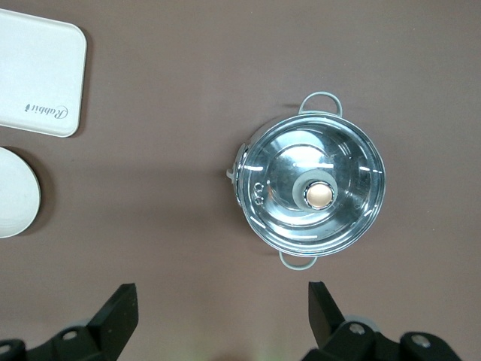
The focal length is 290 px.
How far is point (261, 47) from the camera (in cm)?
56.9
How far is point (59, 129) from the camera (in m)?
0.595
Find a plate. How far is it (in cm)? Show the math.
Pixel: (19, 183)
Endpoints: (20, 158), (20, 232)
Apparent size = 232 − 158 = 74 px
Actual size ≈ 16.0 cm
Distance from the camera = focal length × actual size ÷ apparent size = 290 × 16.0 ÷ 74 = 62.7 cm
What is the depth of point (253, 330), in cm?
67.7
